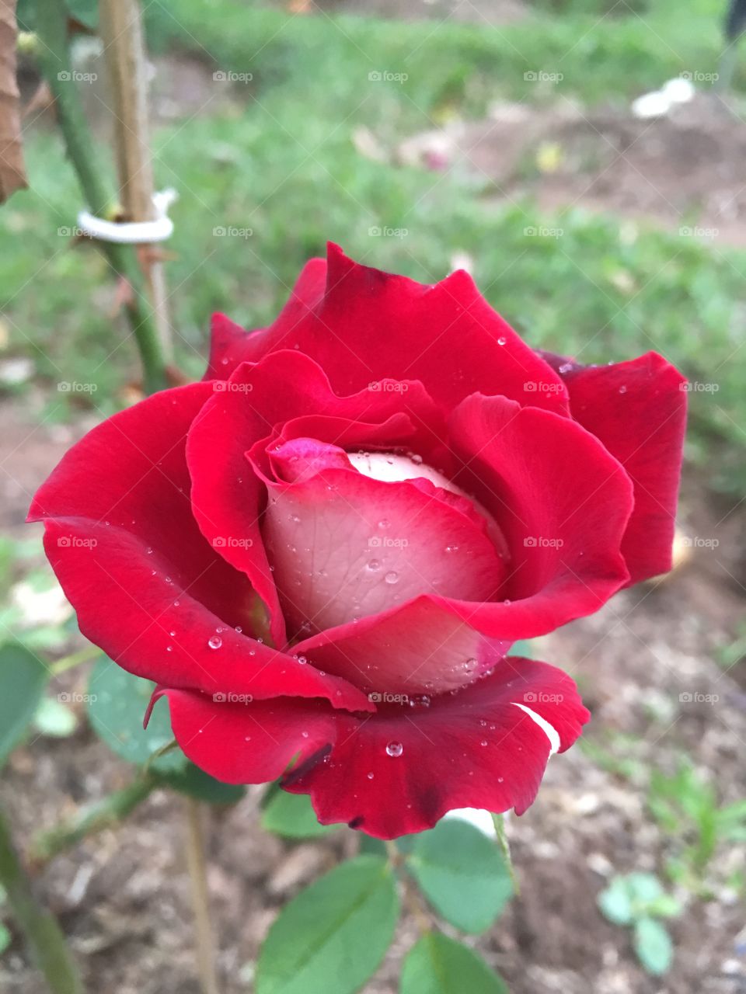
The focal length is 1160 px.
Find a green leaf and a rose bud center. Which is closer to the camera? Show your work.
Green leaf: at (461, 875), depth ≈ 24.3 cm
Rose bud center: at (372, 536), depth ≈ 17.6 cm
Compare the depths: 17.6 < 24.3
Answer: rose bud center
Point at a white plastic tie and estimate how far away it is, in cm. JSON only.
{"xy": [132, 227], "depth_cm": 23.1}
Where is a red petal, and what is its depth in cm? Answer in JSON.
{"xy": [407, 337], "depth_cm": 19.3}
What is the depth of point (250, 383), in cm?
17.9
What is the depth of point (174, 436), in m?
0.179
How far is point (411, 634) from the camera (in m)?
0.171
